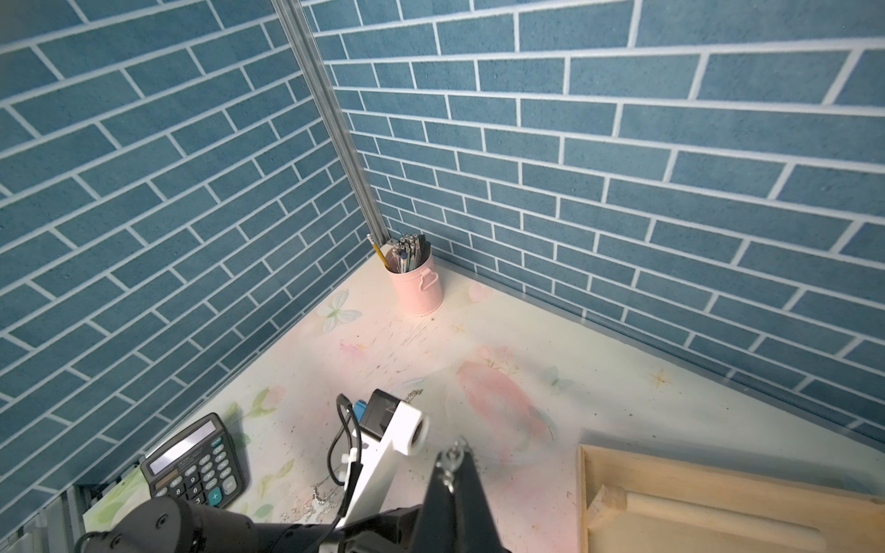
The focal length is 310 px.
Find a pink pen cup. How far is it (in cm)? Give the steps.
Pixel: (416, 285)
Edge pixels: (397, 295), (439, 279)
Size in pixels = sqrt((439 - 397)^2 + (295 - 279)^2) = 45 px
True size ≈ 8.5 cm
Depth = focal length * true size / size in pixels = 310 * 8.5 / 45 = 58.6 cm
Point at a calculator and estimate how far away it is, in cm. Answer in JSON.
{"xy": [195, 471], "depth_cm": 49.0}
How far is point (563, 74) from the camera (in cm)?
35.6
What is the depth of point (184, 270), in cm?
55.8
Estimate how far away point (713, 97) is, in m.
0.291
